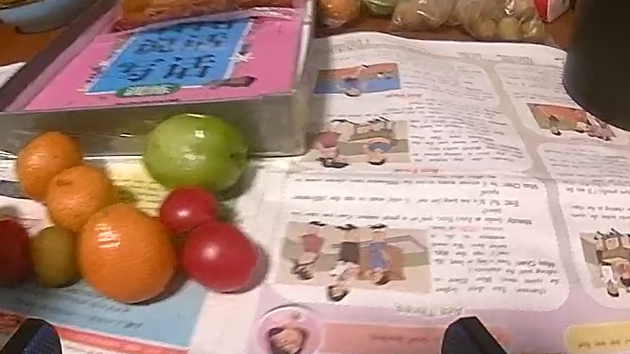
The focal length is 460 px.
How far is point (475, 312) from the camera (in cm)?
16.7
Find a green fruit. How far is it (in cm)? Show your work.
Pixel: (189, 148)
Opposite edges: (144, 148), (248, 155)
Size in pixels = sqrt((248 - 144)^2 + (155 - 148)^2) = 104 px
Physical size: about 5.2 cm
Distance from the camera = focal length * physical size / size in pixels = 460 * 5.2 / 104 = 23.0 cm
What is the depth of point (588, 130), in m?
0.249
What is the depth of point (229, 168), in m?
0.221
